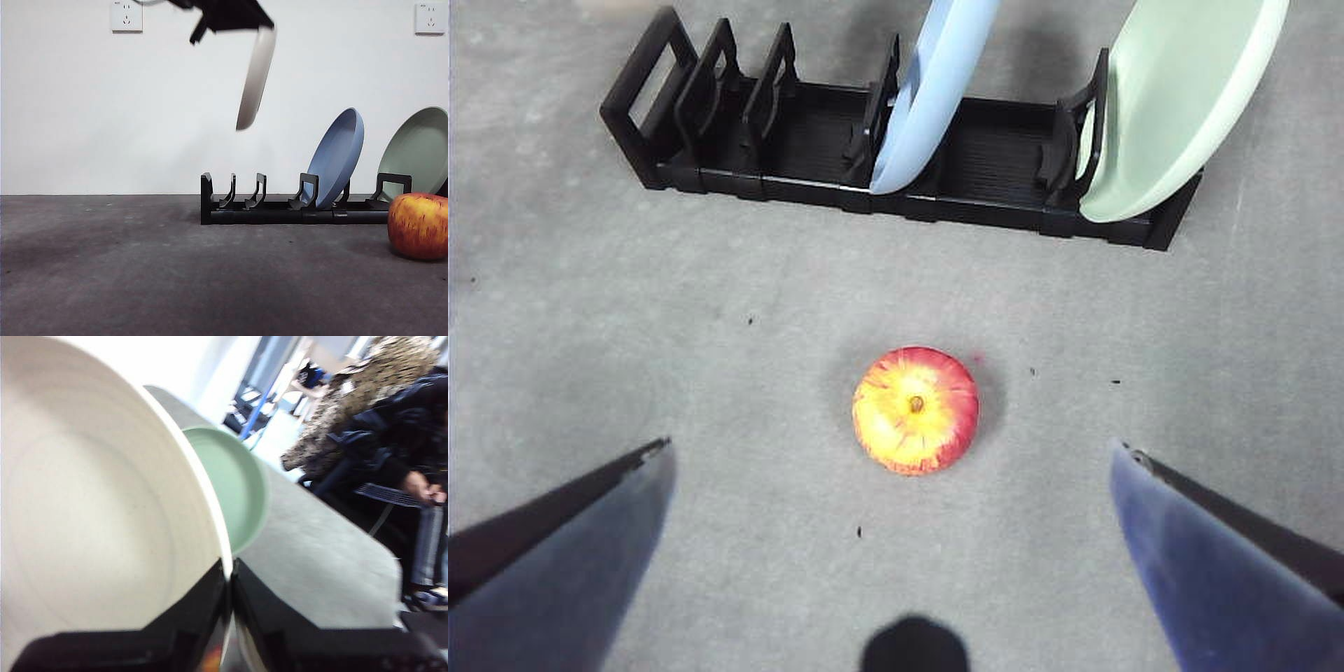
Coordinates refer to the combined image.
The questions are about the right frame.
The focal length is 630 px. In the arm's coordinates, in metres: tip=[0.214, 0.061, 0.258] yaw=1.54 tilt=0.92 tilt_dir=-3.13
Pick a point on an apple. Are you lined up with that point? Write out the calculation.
Apple: at (916, 411)
Going straight down, the gripper lands at: (923, 618)
Error right in the image: about -0.003 m
Error up in the image: about 0.093 m
Image right, in the arm's axes = (cos(yaw), sin(yaw)) = (cos(1.54), sin(1.54)) = (0.031, 1.000)
Image up, in the arm's axes = (-sin(yaw), cos(yaw)) = (-1.000, 0.031)
Move = error right * image right + error up * image up = -0.003 * (0.031, 1.000) + 0.093 * (-1.000, 0.031) = (-0.093, 0.000) m
Goal = tip + move = (0.214, 0.061) + (-0.093, 0.000) = (0.121, 0.061) m
Distance to move = sqrt((-0.093)^2 + 0.000^2) = 0.093 m
Lined up (within 0.02 m)? 0.093 >= 0.02, so no
